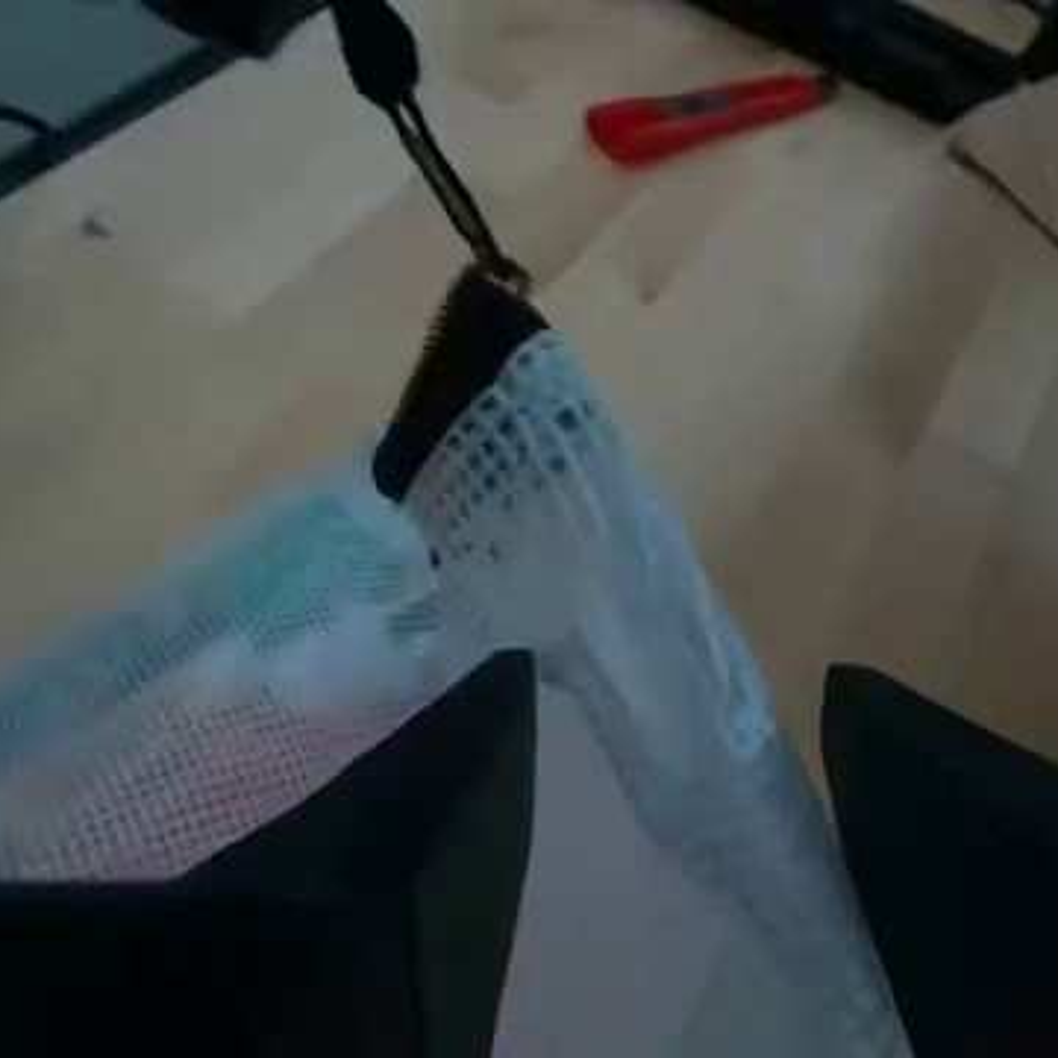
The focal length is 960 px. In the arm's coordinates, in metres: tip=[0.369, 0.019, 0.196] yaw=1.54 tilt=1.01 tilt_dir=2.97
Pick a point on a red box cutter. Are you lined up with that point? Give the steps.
Red box cutter: pixel (642, 130)
Where the gripper would land if it went straight down: (673, 712)
Gap right in the image ≈ 0.050 m, ignoring height (the point only appears left of the landing spot because of the viewpoint)
Gap up in the image ≈ 0.406 m
Image right, in the arm's axes = (cos(yaw), sin(yaw)) = (cos(1.54), sin(1.54)) = (0.031, 1.000)
Image up, in the arm's axes = (-sin(yaw), cos(yaw)) = (-1.000, 0.031)
Move = gap right · image right + gap up · image up = 0.050 · (0.031, 1.000) + 0.406 · (-1.000, 0.031) = (-0.404, 0.063) m
New position = tip + move = (0.369, 0.019) + (-0.404, 0.063) = (-0.035, 0.082) m
Length of the move = √((-0.404)² + 0.063²) = 0.409 m
Lined up (within 0.02 m)? 0.409 ≥ 0.02, so no
